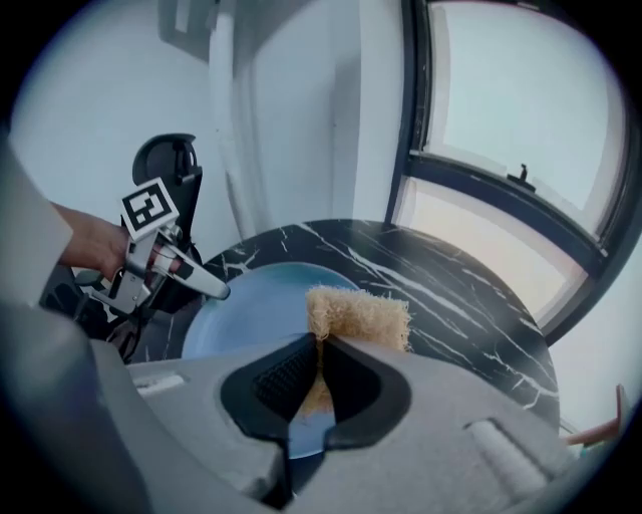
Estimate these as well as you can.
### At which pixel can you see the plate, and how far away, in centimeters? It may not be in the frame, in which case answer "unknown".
(256, 302), 22.9 centimeters

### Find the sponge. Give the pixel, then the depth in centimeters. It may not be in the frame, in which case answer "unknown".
(356, 316), 10.1 centimeters

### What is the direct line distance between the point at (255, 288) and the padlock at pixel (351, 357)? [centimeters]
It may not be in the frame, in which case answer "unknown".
unknown

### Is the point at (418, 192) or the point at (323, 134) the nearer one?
The point at (323, 134).

